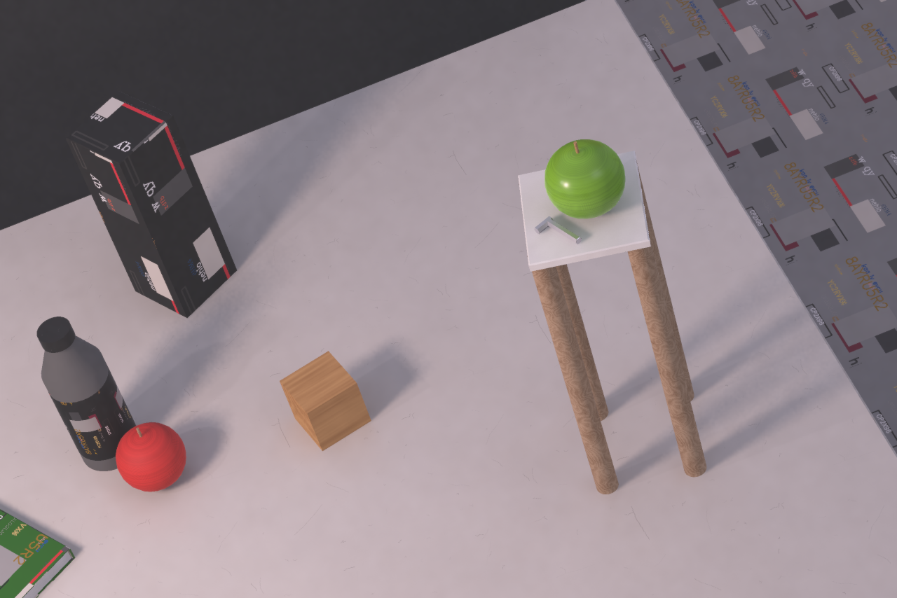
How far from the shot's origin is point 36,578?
2.231m

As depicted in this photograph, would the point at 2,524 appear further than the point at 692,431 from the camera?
Yes

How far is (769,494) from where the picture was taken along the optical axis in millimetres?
2129

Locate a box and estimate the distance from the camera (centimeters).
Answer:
(152, 203), 233.7 centimeters

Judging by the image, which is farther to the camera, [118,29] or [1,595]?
[118,29]

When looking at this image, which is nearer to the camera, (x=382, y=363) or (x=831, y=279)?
(x=382, y=363)

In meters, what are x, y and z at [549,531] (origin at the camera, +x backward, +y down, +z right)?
(-2.156, 0.191, 0.083)

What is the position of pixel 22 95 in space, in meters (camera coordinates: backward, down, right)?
(-2.719, -0.211, -0.442)

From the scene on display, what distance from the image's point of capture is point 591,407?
2.095m

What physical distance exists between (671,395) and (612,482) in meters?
0.113

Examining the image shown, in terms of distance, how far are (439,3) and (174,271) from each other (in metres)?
0.560

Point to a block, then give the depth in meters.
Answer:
(325, 400), 2.245 meters

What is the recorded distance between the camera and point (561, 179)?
6.427ft

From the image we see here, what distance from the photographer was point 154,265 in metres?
2.392

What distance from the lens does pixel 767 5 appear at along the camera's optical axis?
12.051 feet

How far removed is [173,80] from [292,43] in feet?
0.433

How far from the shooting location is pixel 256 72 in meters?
2.791

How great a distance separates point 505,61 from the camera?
2.575m

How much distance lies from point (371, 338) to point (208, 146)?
554 mm
